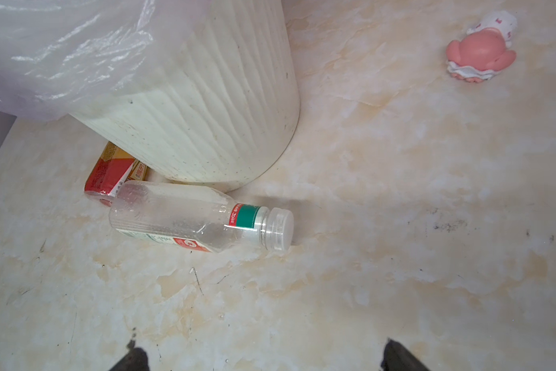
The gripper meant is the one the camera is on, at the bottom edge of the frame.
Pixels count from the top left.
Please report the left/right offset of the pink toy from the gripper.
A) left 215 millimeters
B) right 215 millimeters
B) right 215 millimeters

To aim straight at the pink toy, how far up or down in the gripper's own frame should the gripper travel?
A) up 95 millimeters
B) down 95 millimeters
A) up 95 millimeters

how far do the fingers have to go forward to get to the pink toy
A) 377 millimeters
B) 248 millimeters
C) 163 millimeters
B) 248 millimeters

